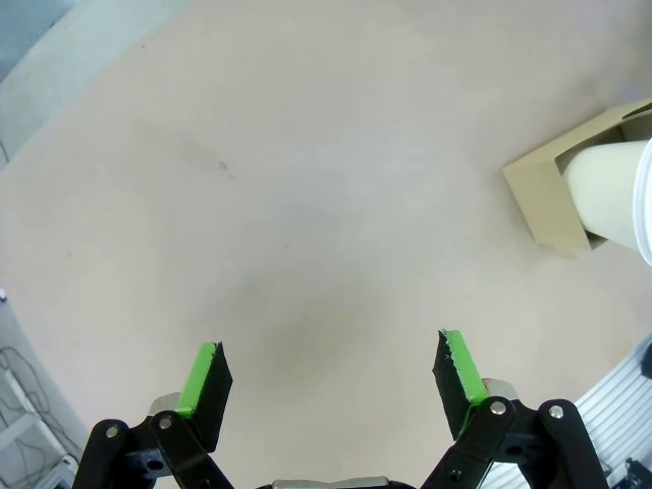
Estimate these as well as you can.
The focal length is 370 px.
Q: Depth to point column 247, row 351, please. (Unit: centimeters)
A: Approx. 34.3 centimeters
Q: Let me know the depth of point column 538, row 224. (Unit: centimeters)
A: Approx. 30.9 centimeters
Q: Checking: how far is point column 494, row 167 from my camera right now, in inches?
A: Approx. 12.9 inches
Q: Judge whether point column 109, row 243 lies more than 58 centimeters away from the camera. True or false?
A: False
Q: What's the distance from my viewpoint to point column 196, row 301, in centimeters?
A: Approx. 33.8 centimeters
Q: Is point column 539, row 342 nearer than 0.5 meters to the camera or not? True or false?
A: True
